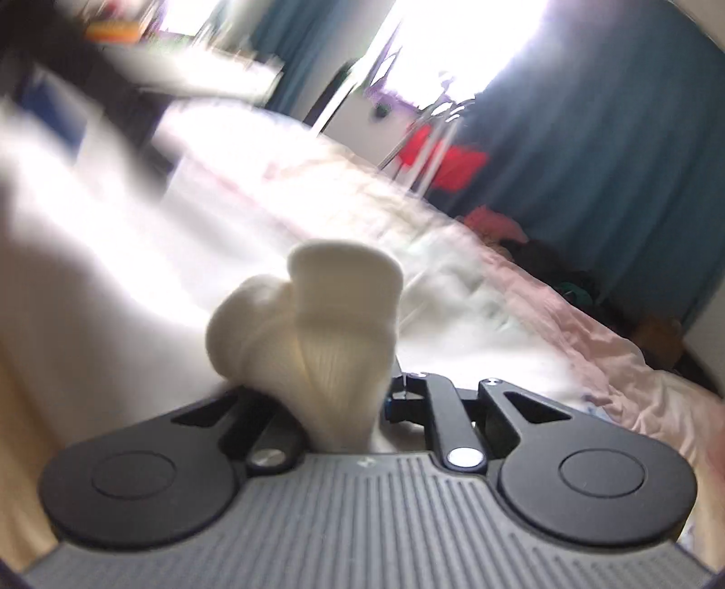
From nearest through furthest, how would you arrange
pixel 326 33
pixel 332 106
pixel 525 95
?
1. pixel 332 106
2. pixel 525 95
3. pixel 326 33

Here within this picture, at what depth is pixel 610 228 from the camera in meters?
1.342

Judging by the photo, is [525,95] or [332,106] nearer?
[332,106]

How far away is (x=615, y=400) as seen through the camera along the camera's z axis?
1.312ft

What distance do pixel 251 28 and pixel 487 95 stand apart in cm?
145.7

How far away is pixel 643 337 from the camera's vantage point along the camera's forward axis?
3.800 feet

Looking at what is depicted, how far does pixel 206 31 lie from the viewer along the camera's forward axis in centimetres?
127.9

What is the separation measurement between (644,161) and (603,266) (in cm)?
59.4

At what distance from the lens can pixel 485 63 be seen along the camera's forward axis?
1.452m

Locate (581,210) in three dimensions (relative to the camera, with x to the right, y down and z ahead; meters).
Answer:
(1.030, -0.352, 1.380)

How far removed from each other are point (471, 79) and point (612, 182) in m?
0.902

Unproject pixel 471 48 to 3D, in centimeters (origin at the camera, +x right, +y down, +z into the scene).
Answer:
(55.7, -128.0, 146.2)

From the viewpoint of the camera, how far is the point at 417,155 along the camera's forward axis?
3.710ft

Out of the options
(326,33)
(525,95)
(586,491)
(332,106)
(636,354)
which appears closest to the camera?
(586,491)

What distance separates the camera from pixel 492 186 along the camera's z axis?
1.501 meters

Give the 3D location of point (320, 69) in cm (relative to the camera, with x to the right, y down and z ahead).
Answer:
(-28.4, -124.2, 167.4)

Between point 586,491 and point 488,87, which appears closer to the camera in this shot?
point 586,491

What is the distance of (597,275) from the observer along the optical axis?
1.419 metres

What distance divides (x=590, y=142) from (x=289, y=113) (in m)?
1.658

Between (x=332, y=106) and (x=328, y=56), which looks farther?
(x=328, y=56)

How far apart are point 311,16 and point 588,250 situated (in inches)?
77.96

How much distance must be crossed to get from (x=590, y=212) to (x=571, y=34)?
3.078 feet

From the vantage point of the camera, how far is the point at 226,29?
1.392m
